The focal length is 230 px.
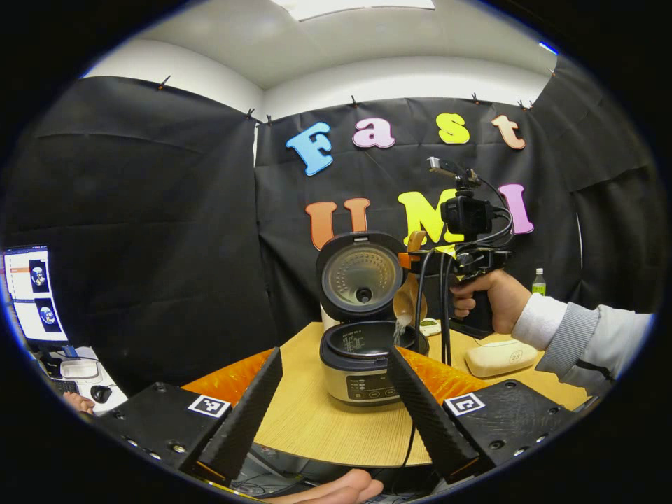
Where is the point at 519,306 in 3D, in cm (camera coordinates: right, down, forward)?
(22.1, 7.4, 19.5)

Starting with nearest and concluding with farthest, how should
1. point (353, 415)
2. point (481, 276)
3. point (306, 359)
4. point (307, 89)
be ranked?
point (481, 276) → point (353, 415) → point (306, 359) → point (307, 89)

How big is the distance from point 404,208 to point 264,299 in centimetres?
86.4

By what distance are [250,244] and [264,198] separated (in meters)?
0.29

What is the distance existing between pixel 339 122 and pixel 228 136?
620mm

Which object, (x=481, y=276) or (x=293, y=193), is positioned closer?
(x=481, y=276)

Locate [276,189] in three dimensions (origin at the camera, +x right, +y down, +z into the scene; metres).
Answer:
(-0.319, -0.378, 1.118)

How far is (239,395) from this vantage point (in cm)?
8.0

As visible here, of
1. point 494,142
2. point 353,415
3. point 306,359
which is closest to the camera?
point 353,415

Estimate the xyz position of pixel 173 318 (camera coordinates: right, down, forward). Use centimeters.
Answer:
(-65.9, 30.0, 68.9)

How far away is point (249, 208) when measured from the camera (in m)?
1.06

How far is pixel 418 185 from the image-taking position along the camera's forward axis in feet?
3.34

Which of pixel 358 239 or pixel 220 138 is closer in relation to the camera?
pixel 358 239

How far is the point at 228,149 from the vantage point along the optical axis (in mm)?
948

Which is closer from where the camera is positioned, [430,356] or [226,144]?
[430,356]

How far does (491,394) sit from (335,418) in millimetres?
412

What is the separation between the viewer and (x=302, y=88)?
1523 millimetres

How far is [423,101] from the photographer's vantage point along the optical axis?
3.129 ft

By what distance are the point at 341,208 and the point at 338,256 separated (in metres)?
0.64

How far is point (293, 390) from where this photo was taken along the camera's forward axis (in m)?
0.43

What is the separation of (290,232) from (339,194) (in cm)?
32.4

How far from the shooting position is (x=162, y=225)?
0.69 meters

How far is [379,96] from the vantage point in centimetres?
104.5
